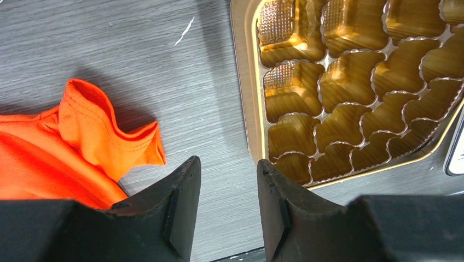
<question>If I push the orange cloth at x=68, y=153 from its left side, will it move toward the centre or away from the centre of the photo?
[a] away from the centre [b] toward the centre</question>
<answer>b</answer>
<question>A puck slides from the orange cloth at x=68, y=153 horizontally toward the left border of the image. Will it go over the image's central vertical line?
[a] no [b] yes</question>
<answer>a</answer>
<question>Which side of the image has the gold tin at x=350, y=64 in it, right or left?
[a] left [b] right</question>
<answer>b</answer>
